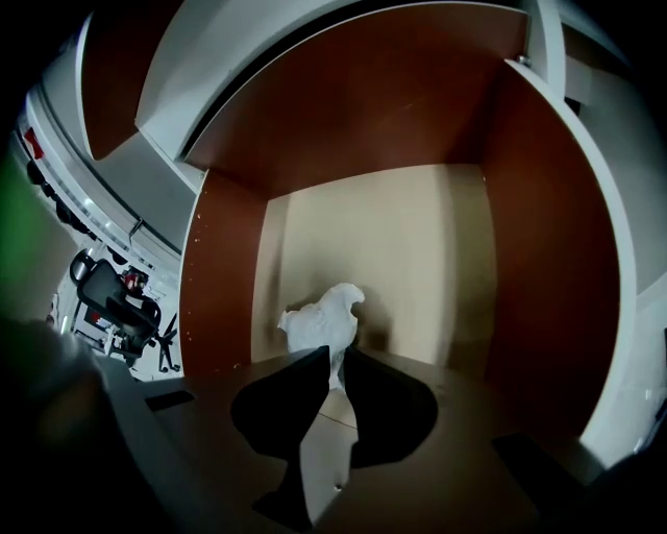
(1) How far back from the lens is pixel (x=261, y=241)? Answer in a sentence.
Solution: I'd say 23 cm.
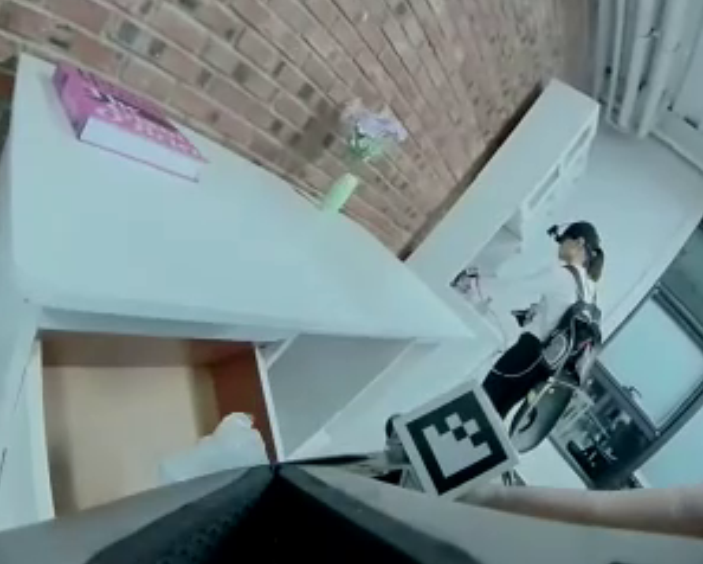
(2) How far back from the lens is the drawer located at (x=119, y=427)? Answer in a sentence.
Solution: I'd say 35 cm.
